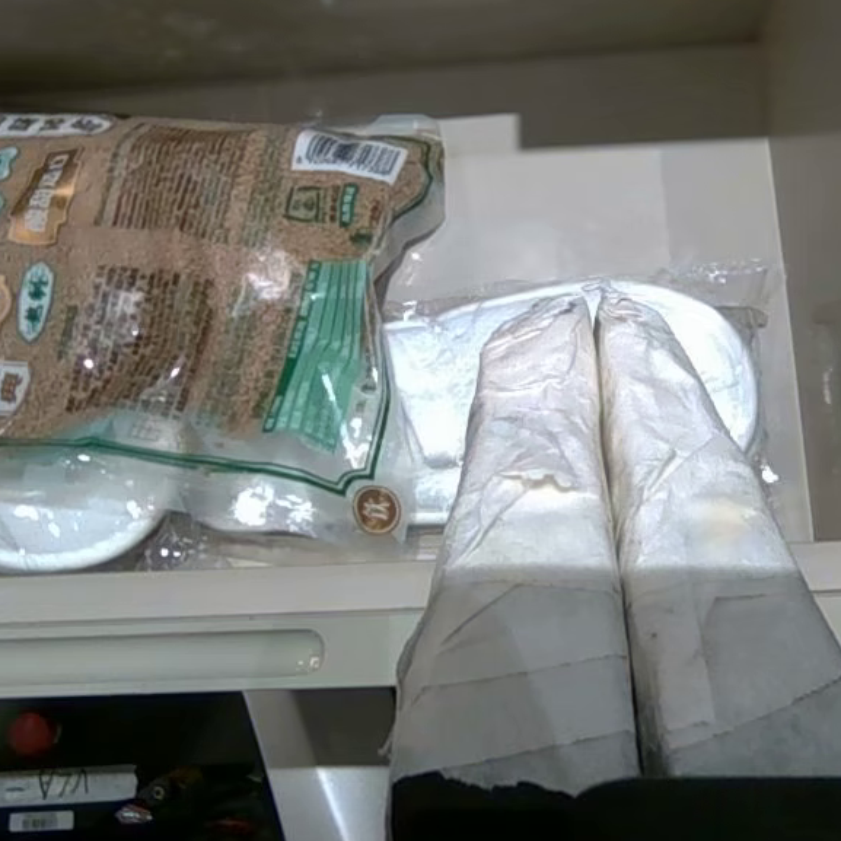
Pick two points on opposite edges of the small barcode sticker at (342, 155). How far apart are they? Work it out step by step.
Real size ≈ 5.4 cm
Edges: (295, 149), (402, 164)
Size in pixels = √((402 - 295)² + (164 - 149)²) = 108 px
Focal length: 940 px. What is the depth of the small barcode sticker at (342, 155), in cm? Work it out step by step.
Depth = focal length · real size / size in pixels = 940 · 5.4 / 108 = 47.0 cm
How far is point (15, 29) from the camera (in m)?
0.47
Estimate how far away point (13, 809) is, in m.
0.59
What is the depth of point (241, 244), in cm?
45.2
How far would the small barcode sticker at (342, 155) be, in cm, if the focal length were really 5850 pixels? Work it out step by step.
Depth = focal length · real size / size in pixels = 5850 · 5.4 / 108 = 292.5 cm
